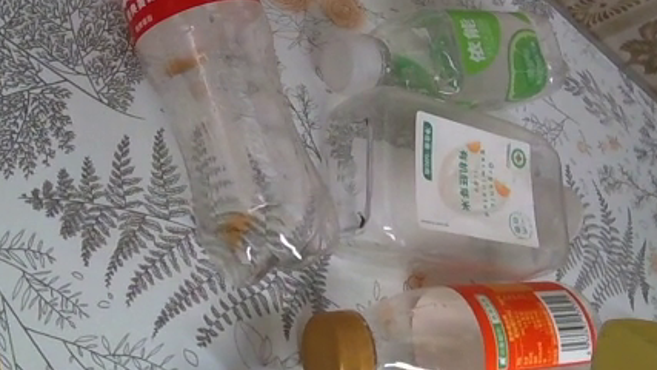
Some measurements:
If a person has spotted the cola bottle at column 197, row 54, is looking rightward in the picture the right advice for finding the orange-labelled bottle at column 477, row 329?
yes
If the green-labelled bottle at column 462, row 54 and the cola bottle at column 197, row 54 got mixed up and traded places, where would the green-labelled bottle at column 462, row 54 sit relative to the cola bottle at column 197, row 54 afterward, right or left?
left
Scrolling through this picture from its lower end, which of the orange-labelled bottle at column 477, row 329 or the square white-labelled bottle at column 462, row 190 do you come across first?
the orange-labelled bottle
